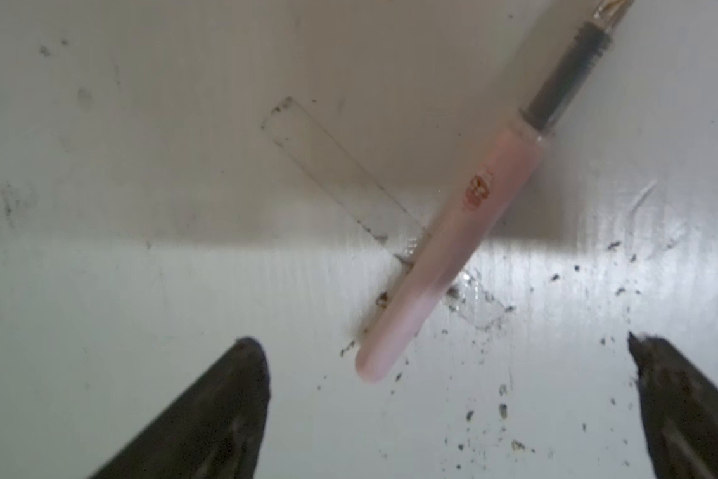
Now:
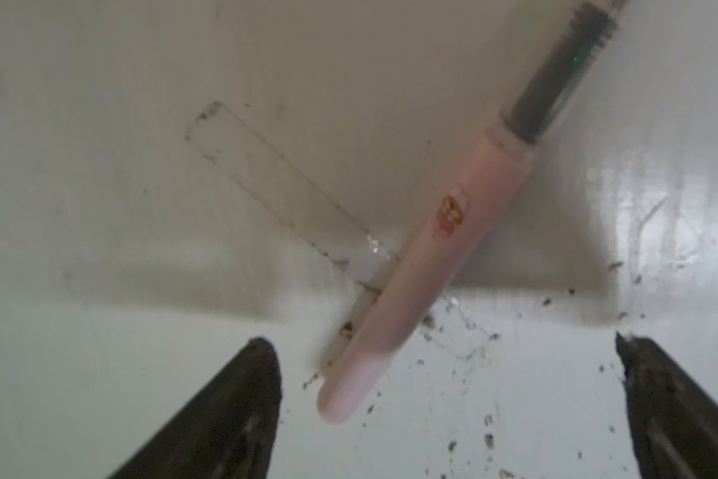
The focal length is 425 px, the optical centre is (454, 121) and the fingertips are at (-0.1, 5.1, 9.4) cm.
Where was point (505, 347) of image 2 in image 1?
[519, 319]
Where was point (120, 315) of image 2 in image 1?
[187, 279]
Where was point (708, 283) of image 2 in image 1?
[694, 264]
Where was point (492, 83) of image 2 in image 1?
[512, 84]
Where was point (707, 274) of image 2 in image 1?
[692, 255]
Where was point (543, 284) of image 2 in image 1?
[552, 260]
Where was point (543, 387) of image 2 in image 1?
[551, 358]
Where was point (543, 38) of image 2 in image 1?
[555, 48]
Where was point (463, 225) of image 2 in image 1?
[488, 200]
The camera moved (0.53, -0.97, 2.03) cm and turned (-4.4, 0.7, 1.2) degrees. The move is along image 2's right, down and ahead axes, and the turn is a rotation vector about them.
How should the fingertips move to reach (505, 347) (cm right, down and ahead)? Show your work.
Match in image 1: (519, 319)
Lens distortion: small
Without the rotation = (519, 319) rotated by (4.4, -0.7, -1.2) degrees = (515, 279)
Shift in y = 279 - 347 = -68 px
Pixels from centre = 279 - 121 = 158 px
Depth = (focal length * move down - pixels from centre * move ahead) / shift = (425 * (-0.97) - 158 * 2.03) / (-68) = (-412.25 - 320.74) / (-68) = -732.99 / (-68) = 10.8 cm
Right of the camera ≈ 1.3 cm
Down from the camera ≈ 5.4 cm
Offset = (right, down, depth) - fingertips = (1.3, 5.4, 10.8) - (-0.1, 5.1, 9.4) = (1.4, 0.3, 1.4) cm
Would the fingertips close on that exact spot? maybe
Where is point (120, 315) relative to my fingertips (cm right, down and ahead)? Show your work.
Match in image 1: (187, 279)
Lens distortion: small
Without the rotation = (187, 279) rotated by (4.4, -0.7, -1.2) degrees = (190, 249)
Shift in x = 190 - 120 = 70 px
Pixels from centre = 190 - 454 = -264 px
Depth = (focal length * move right - pixels from centre * move ahead) / shift = (425 * 0.53 - (-264) * 2.03) / 70 = (225.25 - (-535.92)) / 70 = 761.17 / 70 = 10.9 cm
Right of the camera ≈ -8.6 cm
Down from the camera ≈ 4.7 cm
Offset = (right, down, depth) - fingertips = (-8.6, 4.7, 10.9) - (-0.1, 5.1, 9.4) = (-8.5, -0.4, 1.5) cm
Would the fingertips close on that exact spot? no
